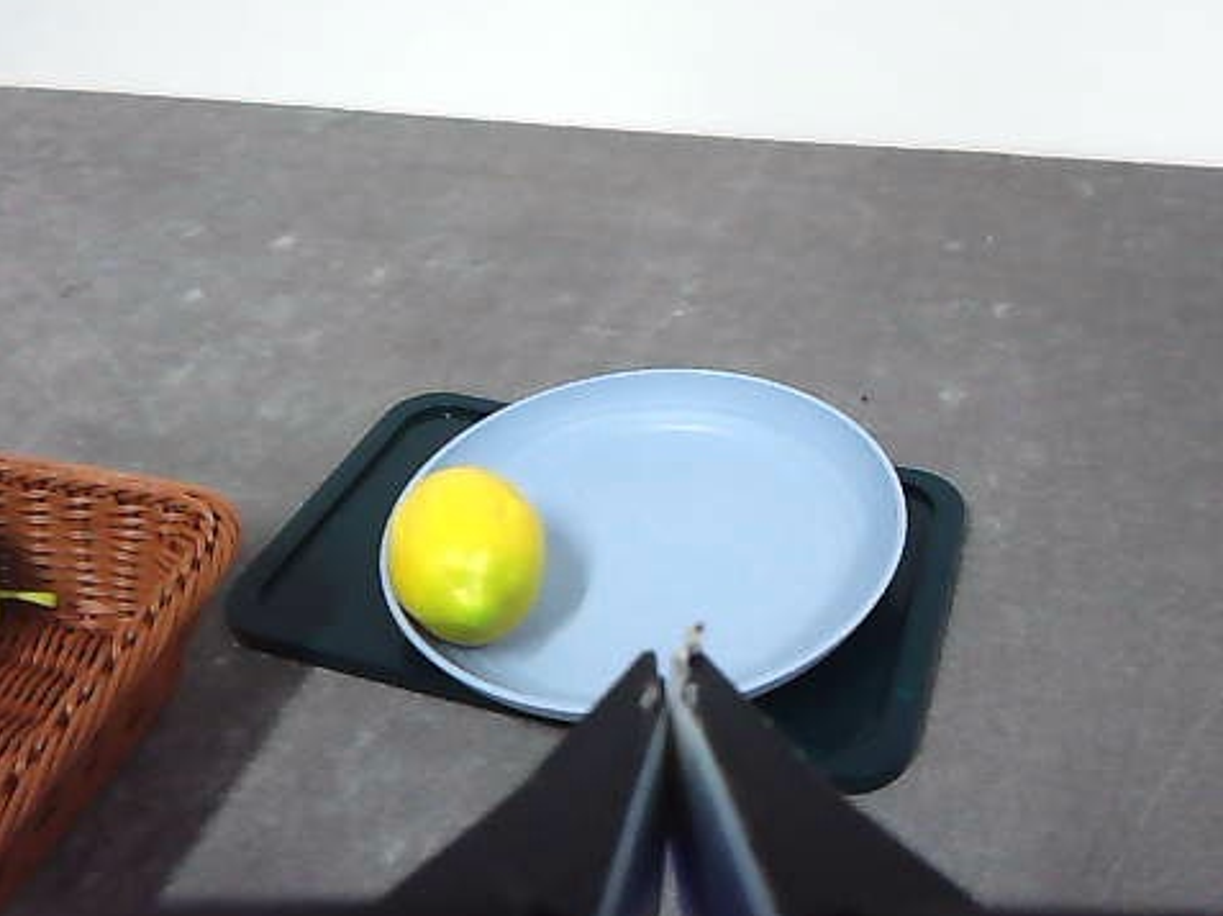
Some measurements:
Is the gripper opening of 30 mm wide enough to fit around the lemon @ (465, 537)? no
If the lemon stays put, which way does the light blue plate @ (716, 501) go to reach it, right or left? left
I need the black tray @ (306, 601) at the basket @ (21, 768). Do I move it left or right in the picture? left
